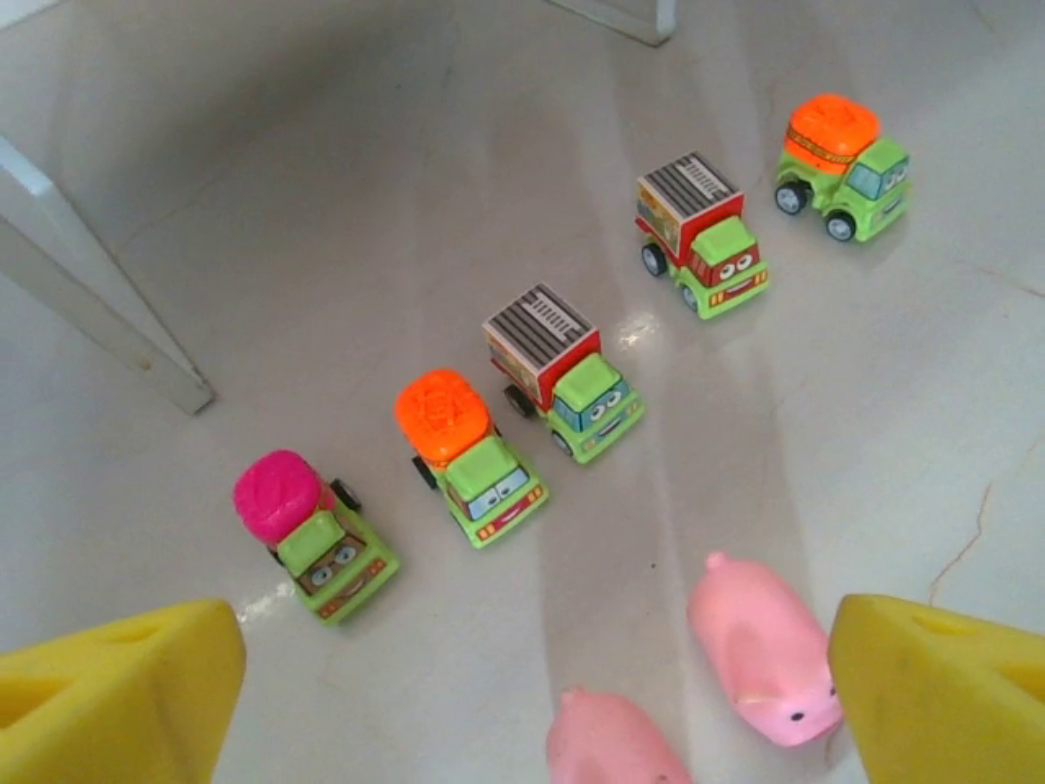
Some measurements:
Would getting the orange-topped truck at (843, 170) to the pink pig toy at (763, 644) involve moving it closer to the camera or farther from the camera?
closer

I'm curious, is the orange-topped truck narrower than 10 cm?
yes

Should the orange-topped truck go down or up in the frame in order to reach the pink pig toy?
down

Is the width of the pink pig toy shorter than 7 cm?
yes

